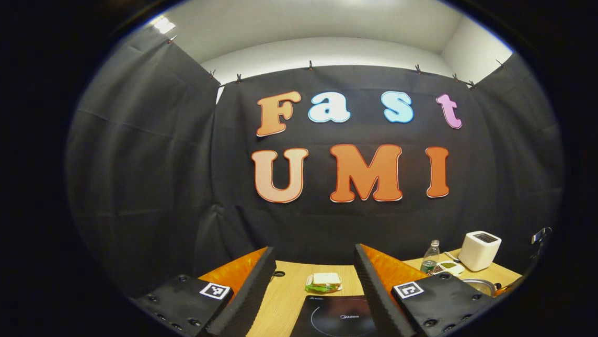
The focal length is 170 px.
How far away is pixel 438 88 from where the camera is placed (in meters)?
0.618

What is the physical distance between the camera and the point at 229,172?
3.068 ft

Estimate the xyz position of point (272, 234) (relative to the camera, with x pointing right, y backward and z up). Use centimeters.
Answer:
(-14.9, -84.6, -40.6)

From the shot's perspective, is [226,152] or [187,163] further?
[226,152]

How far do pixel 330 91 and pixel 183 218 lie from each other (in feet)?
3.449

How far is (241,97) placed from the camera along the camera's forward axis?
3.172ft

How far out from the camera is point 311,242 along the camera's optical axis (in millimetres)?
782

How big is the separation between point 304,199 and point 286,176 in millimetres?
158

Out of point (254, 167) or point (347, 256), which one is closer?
point (347, 256)

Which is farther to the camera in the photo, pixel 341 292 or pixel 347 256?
pixel 347 256

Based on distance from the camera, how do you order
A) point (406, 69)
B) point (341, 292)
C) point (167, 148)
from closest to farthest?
1. point (341, 292)
2. point (167, 148)
3. point (406, 69)

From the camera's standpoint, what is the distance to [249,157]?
92.1 centimetres

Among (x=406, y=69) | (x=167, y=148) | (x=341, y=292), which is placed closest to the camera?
(x=341, y=292)

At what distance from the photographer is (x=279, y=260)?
0.819m

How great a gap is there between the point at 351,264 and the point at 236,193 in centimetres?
78.0

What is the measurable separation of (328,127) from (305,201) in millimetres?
426

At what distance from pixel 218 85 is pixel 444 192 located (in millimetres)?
1577

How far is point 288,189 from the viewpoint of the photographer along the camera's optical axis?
833 millimetres

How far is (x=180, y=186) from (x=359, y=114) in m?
0.963

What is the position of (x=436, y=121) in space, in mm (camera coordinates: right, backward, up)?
(717, -624, 289)

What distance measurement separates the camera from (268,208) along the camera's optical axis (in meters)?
0.862

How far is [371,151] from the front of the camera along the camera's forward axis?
72.7cm

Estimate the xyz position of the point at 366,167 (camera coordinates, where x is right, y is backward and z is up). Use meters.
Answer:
(0.309, -0.726, 0.008)
